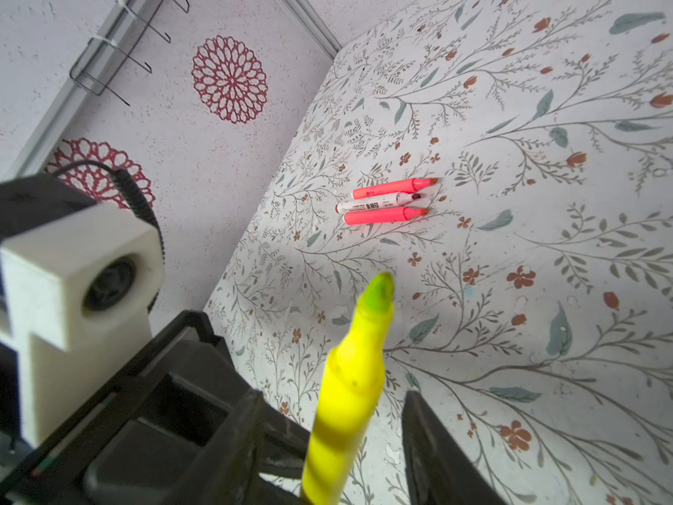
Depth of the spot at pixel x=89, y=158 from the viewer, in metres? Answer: approximately 0.529 m
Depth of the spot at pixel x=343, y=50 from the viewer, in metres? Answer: approximately 0.673 m
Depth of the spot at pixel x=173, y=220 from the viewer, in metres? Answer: approximately 0.631 m
